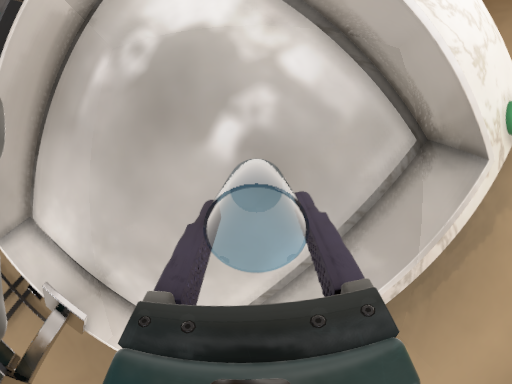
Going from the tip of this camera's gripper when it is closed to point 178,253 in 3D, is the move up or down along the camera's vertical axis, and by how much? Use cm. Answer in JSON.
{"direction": "down", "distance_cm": 2.1}

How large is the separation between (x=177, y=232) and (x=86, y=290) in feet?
1.031

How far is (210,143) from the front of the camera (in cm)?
25.9

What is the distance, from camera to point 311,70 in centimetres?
22.4

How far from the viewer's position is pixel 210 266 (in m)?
0.334

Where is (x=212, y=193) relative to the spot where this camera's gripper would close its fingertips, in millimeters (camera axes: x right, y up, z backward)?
(-60, 9, -116)

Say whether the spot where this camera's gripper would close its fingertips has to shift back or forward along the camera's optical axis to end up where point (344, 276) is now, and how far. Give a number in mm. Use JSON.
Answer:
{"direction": "back", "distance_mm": 93}

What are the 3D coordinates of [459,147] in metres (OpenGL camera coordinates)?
(0.279, 0.061, -0.191)

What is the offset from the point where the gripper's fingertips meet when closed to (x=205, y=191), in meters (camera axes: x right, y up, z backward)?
(-0.070, 0.011, -0.115)

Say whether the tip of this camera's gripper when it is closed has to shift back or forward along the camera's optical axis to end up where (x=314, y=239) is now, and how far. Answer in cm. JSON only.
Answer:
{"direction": "back", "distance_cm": 6.4}

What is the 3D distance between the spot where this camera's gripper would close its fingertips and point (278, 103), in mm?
141

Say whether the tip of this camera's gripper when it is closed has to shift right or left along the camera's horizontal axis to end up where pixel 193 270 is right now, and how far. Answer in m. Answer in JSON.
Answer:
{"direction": "left", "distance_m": 0.030}

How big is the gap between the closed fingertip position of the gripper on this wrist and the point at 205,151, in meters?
0.131

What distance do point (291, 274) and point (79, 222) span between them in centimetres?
41.6

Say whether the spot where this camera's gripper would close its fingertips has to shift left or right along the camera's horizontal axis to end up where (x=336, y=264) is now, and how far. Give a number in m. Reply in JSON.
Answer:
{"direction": "right", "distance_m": 0.033}

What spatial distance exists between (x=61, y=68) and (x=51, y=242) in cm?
39.9

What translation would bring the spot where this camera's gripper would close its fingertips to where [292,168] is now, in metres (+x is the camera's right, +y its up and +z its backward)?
(0.047, 0.041, -0.103)

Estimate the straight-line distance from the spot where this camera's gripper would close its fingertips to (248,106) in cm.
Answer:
13.6

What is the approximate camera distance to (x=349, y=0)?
14.1 cm

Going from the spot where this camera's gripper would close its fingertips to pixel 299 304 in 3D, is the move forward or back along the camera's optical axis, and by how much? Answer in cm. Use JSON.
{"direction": "back", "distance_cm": 11.2}
